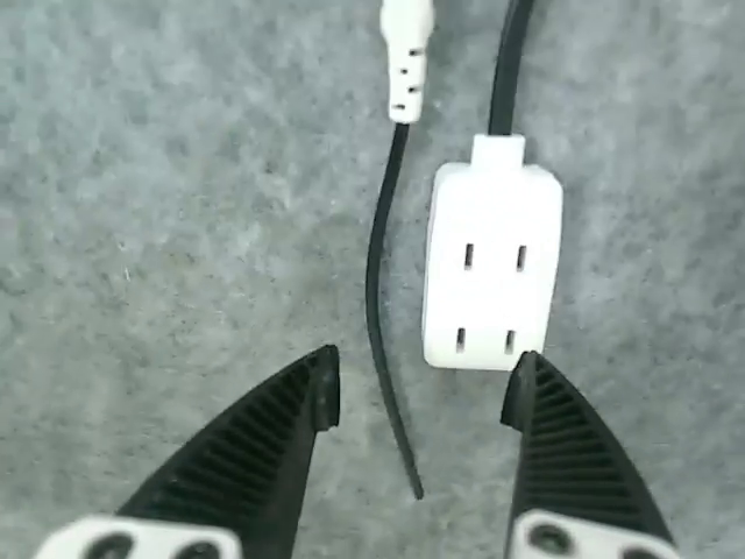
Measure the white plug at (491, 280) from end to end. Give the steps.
True size ~ 6.7 cm
Endpoints: (486, 368), (500, 136)
Apparent size = sqrt((500 - 486)**2 + (368 - 136)**2) = 232 px
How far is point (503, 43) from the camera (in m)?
0.12
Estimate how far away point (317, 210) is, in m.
0.14
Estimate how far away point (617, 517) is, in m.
0.08
